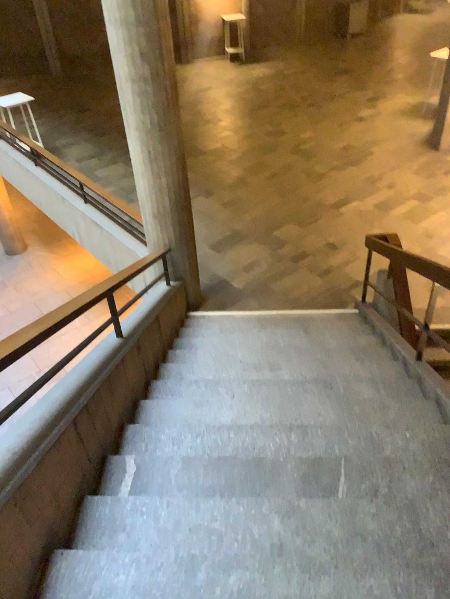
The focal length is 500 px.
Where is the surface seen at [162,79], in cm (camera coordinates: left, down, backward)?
(54, -186, -433)

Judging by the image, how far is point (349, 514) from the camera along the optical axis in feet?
6.96

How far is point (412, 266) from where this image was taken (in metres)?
3.71

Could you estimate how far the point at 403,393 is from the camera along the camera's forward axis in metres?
3.33

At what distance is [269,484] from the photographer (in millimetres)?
2350

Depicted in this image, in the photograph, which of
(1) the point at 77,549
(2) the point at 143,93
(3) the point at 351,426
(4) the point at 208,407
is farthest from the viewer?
(2) the point at 143,93

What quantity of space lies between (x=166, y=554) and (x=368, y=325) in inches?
136

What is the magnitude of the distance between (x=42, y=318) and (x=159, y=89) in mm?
2885

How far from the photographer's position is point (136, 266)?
11.6 ft

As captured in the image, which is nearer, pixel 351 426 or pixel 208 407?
pixel 351 426

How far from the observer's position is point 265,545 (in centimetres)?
195

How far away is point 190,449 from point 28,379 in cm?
99

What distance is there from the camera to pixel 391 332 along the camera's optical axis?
4508 millimetres

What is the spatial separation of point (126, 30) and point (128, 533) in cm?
369

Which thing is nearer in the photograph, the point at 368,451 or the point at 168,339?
the point at 368,451

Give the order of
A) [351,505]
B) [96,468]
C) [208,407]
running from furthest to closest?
[208,407] → [96,468] → [351,505]

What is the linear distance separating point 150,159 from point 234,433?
2.92m

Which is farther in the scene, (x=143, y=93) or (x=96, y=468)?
(x=143, y=93)

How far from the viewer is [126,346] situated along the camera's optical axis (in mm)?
3137

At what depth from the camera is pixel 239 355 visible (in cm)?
418

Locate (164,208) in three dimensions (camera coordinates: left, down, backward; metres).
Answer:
(0.59, -0.84, -4.93)

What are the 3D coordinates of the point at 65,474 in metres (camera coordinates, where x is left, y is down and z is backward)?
(0.67, 0.77, -2.10)

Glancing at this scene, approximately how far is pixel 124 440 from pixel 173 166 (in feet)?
9.30
